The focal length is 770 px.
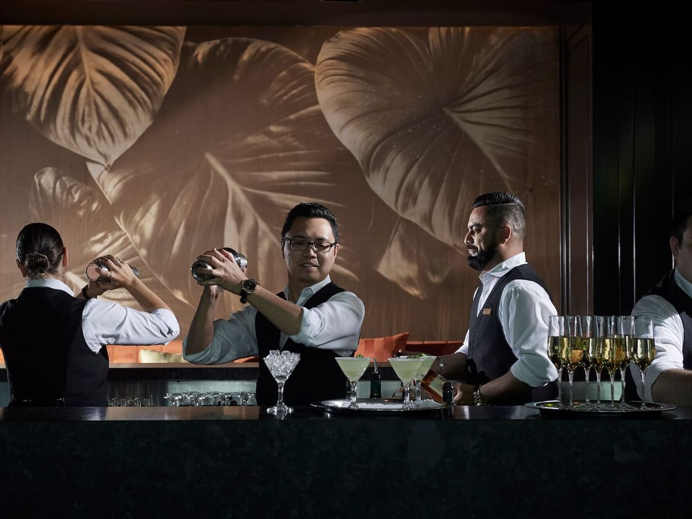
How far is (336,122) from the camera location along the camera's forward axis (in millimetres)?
6066

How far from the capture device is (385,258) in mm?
6035

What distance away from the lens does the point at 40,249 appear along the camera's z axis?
2.58 meters

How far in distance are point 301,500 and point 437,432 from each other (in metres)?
0.31

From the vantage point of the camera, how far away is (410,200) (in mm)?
6043

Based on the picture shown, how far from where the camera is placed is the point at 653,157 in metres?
4.88

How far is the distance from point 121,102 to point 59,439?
4.93 metres

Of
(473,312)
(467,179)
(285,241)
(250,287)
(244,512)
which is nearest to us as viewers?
(244,512)

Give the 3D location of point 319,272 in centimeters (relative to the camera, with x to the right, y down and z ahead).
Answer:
(-9, 4, 245)

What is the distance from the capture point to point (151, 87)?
608 cm

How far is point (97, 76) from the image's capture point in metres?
6.06

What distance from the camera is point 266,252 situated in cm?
605

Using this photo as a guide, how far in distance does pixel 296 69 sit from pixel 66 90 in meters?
1.82

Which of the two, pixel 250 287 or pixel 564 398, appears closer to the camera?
pixel 250 287

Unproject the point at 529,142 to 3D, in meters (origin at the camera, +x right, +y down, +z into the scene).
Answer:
(1.43, -0.91, 6.01)

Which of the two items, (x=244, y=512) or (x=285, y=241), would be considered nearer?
(x=244, y=512)

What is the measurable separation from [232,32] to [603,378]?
408cm

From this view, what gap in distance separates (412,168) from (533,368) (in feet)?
12.4

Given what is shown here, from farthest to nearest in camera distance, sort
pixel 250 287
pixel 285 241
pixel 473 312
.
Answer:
pixel 473 312
pixel 285 241
pixel 250 287

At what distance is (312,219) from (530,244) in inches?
152

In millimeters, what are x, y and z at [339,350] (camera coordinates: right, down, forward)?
(-20, 275, 2332)

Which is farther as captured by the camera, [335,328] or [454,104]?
[454,104]

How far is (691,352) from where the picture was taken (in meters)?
2.37
